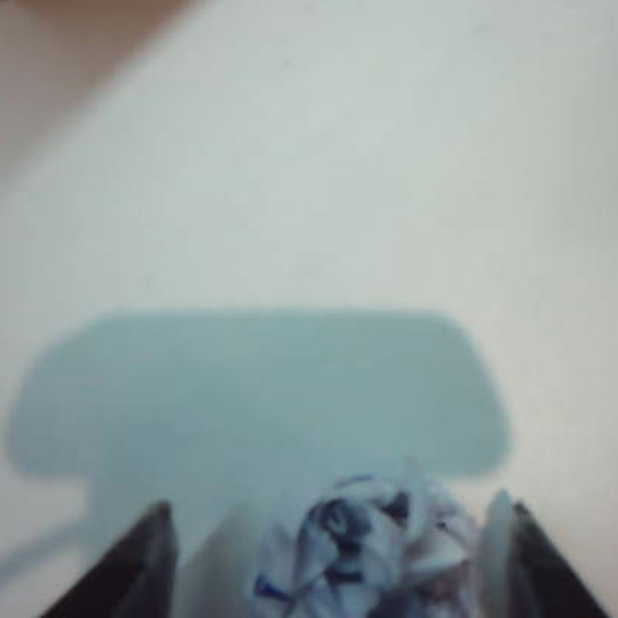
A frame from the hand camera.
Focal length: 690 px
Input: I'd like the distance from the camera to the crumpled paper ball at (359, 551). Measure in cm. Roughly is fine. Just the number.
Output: 9
